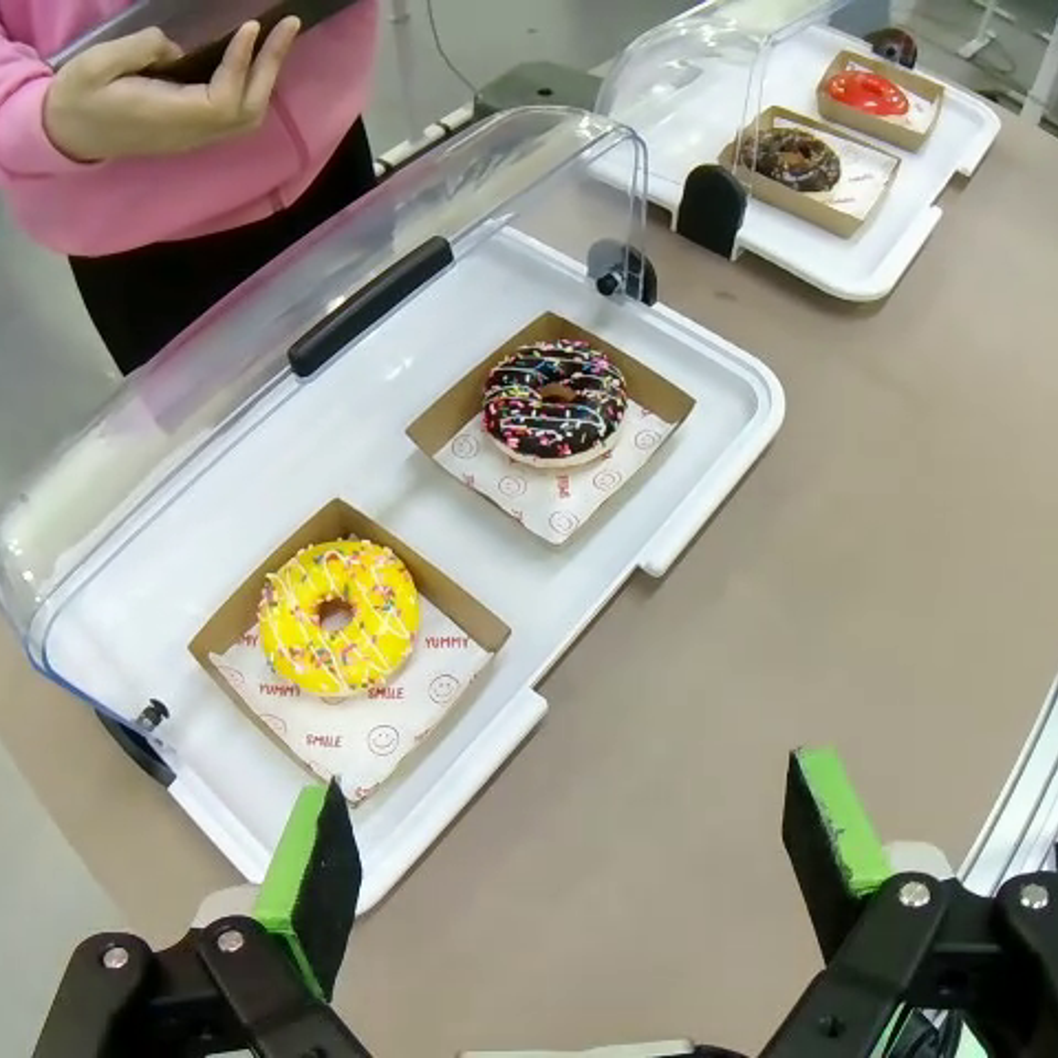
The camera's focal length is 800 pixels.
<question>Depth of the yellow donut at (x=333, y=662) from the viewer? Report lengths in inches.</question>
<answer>16.8 inches</answer>
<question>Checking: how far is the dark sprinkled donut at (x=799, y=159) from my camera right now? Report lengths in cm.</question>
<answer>64.7 centimeters</answer>
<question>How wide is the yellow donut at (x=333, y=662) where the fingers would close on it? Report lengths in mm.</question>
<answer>92 millimeters</answer>
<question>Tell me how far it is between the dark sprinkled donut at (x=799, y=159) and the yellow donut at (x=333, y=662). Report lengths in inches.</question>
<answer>23.0 inches</answer>
